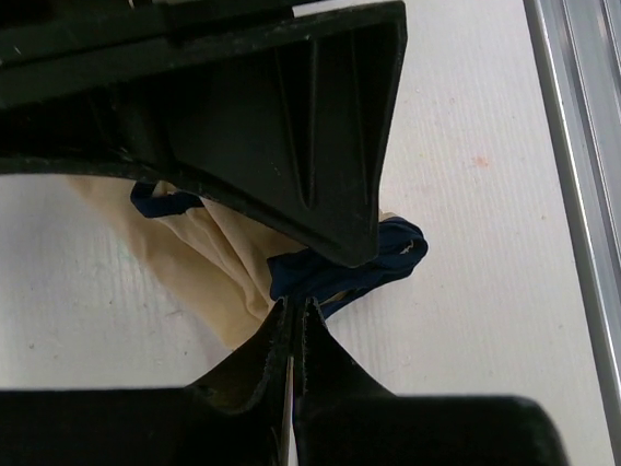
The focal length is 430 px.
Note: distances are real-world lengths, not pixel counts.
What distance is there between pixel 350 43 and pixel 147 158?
0.055 metres

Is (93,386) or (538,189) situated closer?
(93,386)

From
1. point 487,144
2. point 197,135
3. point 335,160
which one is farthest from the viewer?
point 487,144

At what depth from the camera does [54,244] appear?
0.181 metres

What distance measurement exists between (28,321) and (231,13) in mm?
158

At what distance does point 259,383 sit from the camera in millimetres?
79

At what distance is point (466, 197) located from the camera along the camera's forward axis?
0.219 metres

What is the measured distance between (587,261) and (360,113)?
0.184 metres

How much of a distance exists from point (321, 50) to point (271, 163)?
3.0 centimetres

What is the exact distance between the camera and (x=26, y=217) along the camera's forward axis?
18.1cm

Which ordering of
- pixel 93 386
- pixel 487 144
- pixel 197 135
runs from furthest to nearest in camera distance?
pixel 487 144
pixel 93 386
pixel 197 135

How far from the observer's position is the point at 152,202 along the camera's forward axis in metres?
0.170

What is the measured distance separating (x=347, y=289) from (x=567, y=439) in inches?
5.98

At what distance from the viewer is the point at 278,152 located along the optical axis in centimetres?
11.0

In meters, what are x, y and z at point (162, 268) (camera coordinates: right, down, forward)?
(-0.061, 0.015, 0.178)

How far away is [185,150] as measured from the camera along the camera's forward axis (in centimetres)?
9.6

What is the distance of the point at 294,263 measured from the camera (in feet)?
0.498

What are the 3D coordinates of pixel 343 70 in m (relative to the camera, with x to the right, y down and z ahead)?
(0.008, -0.040, 0.105)

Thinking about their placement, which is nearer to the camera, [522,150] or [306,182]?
[306,182]

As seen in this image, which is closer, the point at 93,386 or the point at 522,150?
the point at 93,386

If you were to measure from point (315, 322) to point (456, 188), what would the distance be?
0.437 ft

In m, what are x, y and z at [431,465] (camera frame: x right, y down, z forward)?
(0.009, 0.017, 0.030)

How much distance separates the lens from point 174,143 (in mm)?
95
